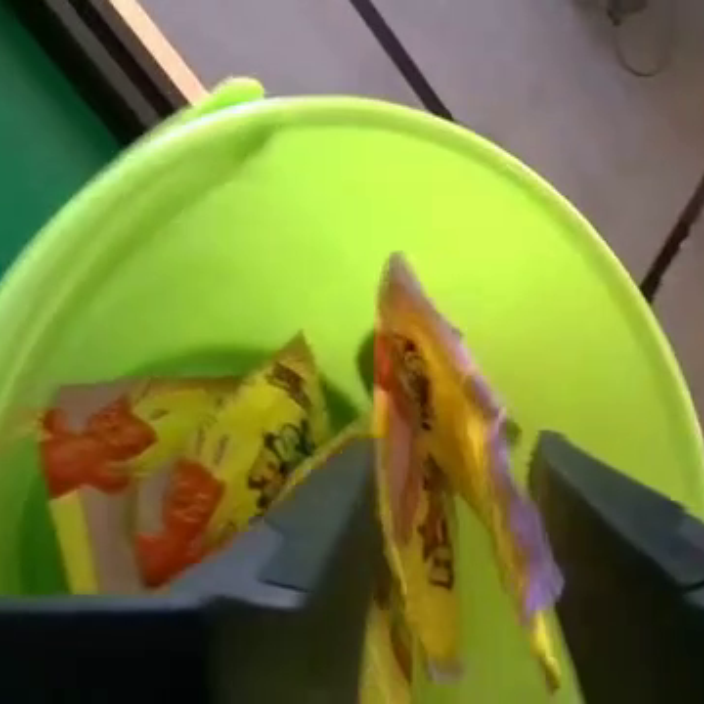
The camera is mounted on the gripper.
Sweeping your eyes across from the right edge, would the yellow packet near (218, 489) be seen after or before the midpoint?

after

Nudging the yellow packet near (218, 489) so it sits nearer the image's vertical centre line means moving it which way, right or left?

right

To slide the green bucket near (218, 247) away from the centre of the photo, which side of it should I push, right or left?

right

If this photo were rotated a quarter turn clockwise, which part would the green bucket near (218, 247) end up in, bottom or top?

top

